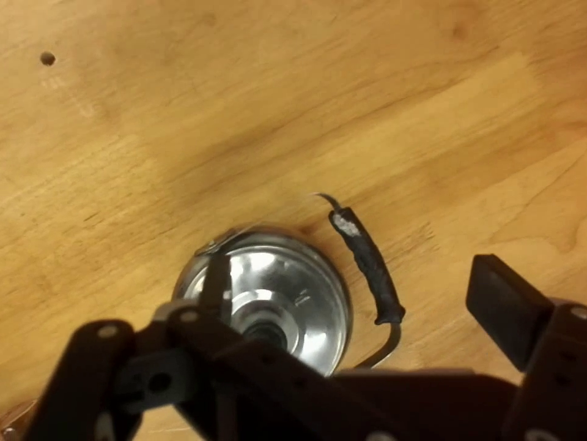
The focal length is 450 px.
Operator: I want to know how far the surface at column 397, row 111 is from the camera.
Robot: 317 millimetres
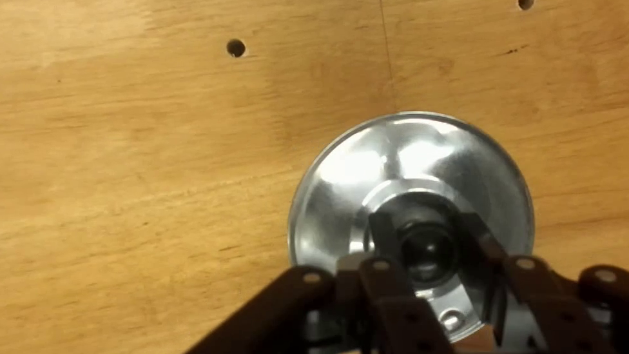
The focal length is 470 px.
Operator: I want to know how far the surface at column 80, row 186 is from the camera.
Robot: 262 millimetres
